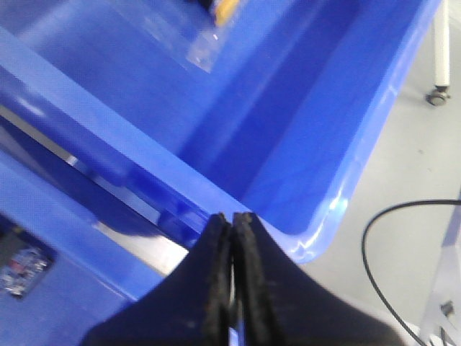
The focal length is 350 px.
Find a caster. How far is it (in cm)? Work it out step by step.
Location: (437, 97)
Opposite edges: (433, 90), (445, 103)
Size in pixels = √((445 − 433)² + (103 − 90)²) = 18 px
Physical size ≈ 8.3 cm
Distance from the camera = focal length × physical size ÷ size in pixels = 350 × 8.3 ÷ 18 = 161.4 cm
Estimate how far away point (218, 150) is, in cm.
36.2
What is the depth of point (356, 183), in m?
0.211
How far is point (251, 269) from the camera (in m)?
0.079
